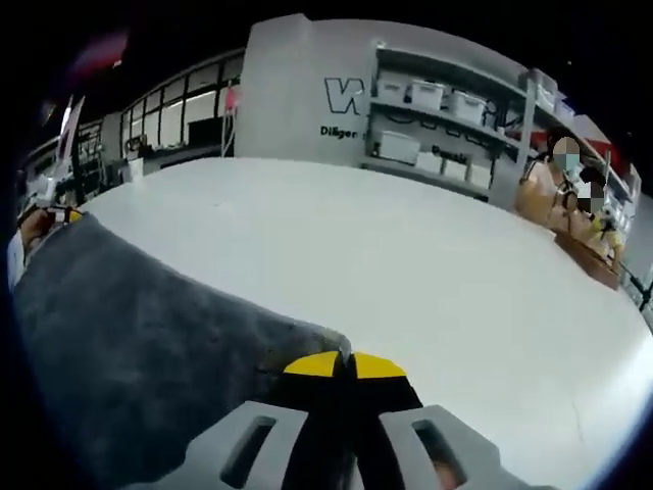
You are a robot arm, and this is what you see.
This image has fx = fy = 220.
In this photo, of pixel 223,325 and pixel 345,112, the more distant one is pixel 345,112.
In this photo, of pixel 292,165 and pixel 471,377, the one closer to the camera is pixel 471,377.
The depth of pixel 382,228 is 31.2 centimeters.
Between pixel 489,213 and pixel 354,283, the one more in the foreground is pixel 354,283.
